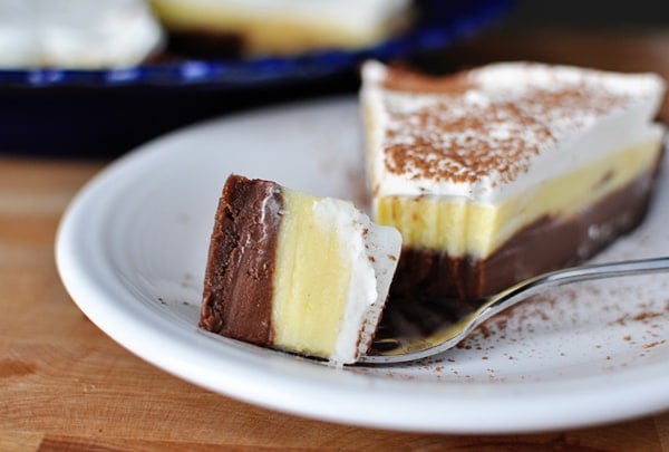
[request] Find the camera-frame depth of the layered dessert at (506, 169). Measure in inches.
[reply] 13.5 inches
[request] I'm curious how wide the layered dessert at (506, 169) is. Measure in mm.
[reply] 80 millimeters
